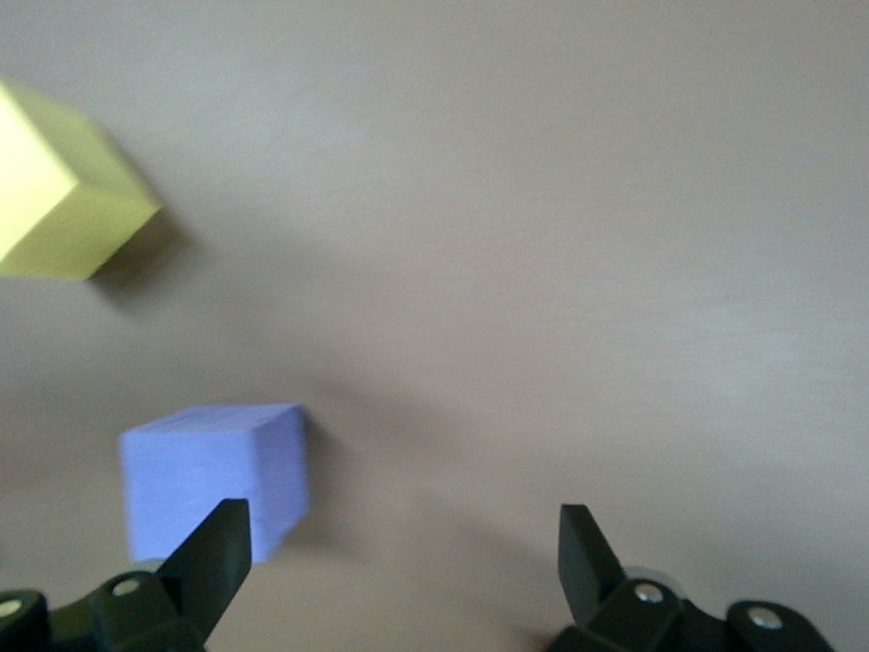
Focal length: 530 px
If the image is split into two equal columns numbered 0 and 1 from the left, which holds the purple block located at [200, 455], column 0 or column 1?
column 0
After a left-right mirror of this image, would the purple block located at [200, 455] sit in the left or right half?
right
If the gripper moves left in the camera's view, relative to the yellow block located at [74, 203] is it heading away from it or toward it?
toward it
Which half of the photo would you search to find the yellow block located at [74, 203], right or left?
left
